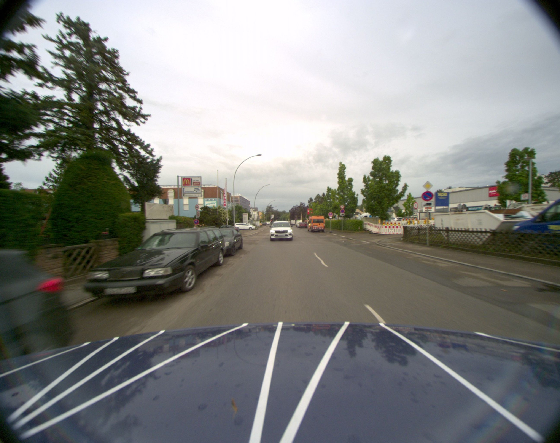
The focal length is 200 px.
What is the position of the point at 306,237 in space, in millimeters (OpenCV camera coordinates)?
(2519, 1413, 19784)

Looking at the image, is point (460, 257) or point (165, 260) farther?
point (460, 257)

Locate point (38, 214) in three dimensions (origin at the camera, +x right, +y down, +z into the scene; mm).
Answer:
(-5775, -232, 4691)

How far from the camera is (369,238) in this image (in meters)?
18.1

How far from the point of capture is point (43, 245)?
4955 mm

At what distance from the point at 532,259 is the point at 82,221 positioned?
15541 millimetres

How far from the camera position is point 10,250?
14.2 ft

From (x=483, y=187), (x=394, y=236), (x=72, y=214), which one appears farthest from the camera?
(x=483, y=187)

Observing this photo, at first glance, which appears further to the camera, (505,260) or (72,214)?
(505,260)

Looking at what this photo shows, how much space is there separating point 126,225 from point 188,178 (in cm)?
611

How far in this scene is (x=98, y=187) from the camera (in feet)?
22.6

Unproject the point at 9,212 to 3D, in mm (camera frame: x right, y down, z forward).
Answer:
(-5714, -231, 4143)

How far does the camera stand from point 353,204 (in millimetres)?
31363

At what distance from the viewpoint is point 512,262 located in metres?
7.30

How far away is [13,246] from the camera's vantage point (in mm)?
4302

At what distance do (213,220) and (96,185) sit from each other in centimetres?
1625

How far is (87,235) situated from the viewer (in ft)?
21.5

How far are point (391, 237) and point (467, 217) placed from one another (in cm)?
723

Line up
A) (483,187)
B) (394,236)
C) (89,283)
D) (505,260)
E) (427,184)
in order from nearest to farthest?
1. (89,283)
2. (505,260)
3. (427,184)
4. (394,236)
5. (483,187)

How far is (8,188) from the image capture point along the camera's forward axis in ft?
45.2

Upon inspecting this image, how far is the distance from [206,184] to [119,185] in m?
46.0

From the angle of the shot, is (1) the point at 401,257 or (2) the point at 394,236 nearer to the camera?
(1) the point at 401,257

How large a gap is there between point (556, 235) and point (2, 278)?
12.3m
